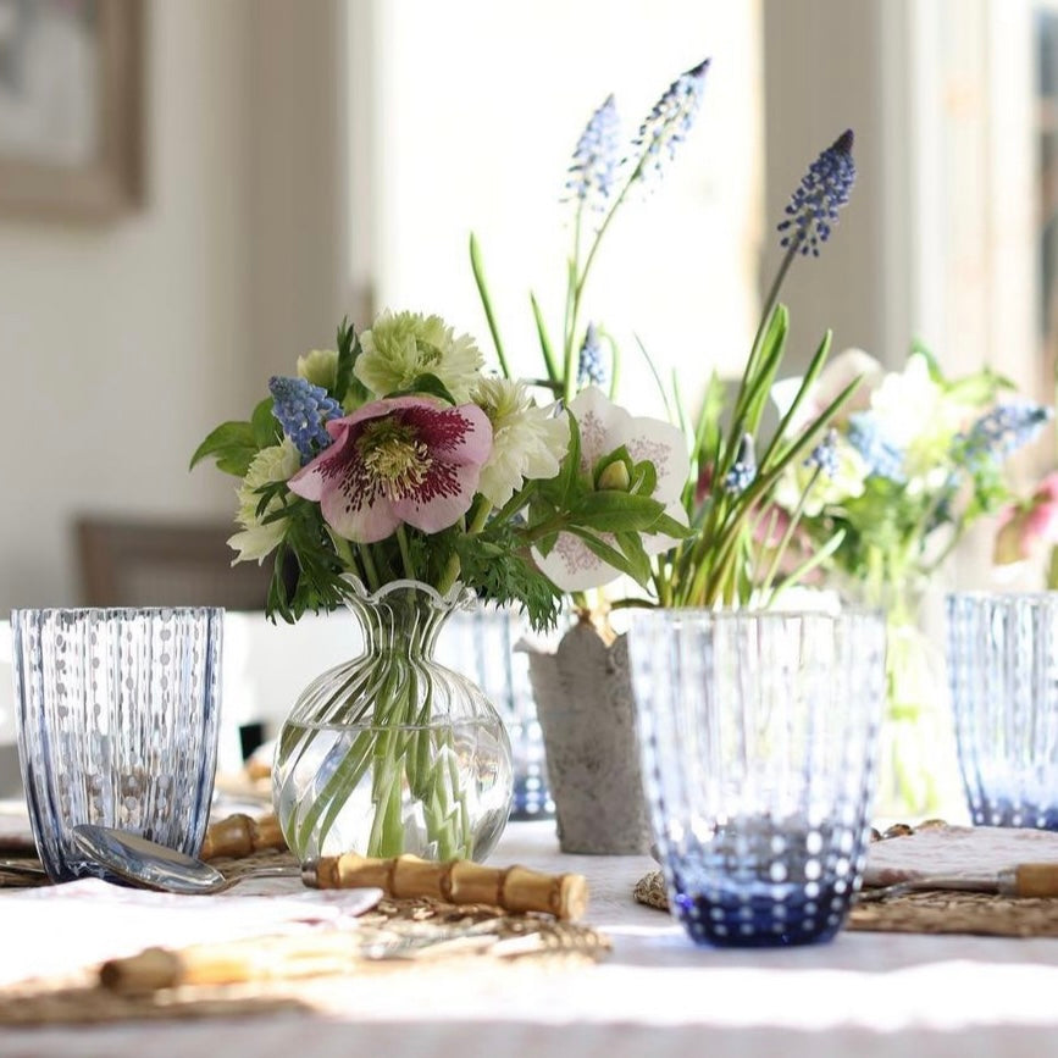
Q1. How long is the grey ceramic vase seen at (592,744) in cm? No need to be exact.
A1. 10

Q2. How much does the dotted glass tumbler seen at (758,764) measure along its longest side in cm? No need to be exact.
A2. 10

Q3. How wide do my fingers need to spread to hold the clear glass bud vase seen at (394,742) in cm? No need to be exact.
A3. 8

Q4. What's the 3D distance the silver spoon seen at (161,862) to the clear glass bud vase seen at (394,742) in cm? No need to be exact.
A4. 9

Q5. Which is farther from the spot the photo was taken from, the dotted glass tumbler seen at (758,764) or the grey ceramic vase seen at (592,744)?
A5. grey ceramic vase

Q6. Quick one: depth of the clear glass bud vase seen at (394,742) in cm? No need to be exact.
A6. 101

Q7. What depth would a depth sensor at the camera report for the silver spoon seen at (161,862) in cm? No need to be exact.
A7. 100

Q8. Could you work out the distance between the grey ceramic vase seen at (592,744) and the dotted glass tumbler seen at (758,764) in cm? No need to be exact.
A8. 30

